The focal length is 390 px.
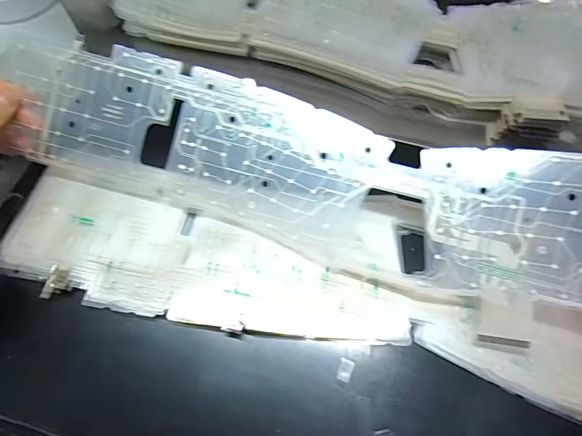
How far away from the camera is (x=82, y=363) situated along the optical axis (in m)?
0.265

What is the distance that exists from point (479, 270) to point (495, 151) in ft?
0.270

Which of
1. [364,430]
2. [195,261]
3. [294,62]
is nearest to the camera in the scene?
[364,430]

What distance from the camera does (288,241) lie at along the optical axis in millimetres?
288

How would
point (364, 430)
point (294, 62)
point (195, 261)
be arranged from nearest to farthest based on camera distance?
point (364, 430) → point (195, 261) → point (294, 62)

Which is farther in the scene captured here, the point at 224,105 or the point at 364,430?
the point at 224,105

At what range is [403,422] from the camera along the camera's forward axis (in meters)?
0.253

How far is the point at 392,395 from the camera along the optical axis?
259mm

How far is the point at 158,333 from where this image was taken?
10.66 inches

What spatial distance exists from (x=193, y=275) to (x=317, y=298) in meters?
0.090

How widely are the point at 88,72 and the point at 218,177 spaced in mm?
125

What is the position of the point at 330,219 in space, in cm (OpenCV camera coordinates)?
(2.9, 0.1, 28.2)

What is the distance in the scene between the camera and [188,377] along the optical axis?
26.2cm

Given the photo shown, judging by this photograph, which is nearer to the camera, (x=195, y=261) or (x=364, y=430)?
(x=364, y=430)

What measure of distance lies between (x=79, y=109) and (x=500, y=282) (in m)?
0.326

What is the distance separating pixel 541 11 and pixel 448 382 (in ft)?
1.143

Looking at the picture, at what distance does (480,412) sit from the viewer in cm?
25.7

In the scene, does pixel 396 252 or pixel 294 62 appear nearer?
pixel 396 252

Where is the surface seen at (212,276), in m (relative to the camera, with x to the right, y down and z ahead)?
(-0.056, 0.041, 0.275)

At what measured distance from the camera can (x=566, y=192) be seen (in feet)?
0.819

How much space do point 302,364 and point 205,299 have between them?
0.080m

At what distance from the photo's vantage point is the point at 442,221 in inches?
10.45

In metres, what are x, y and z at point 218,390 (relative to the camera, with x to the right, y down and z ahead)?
(-0.048, 0.115, 0.259)
